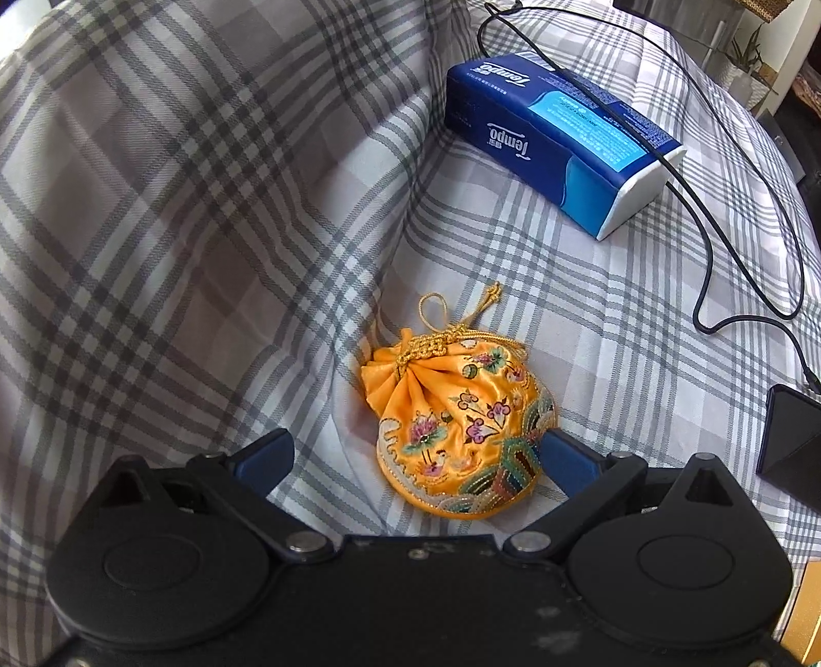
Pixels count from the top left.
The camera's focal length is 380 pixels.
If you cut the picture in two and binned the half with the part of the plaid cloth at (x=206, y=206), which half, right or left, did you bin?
Left

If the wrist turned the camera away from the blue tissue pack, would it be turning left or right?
Left

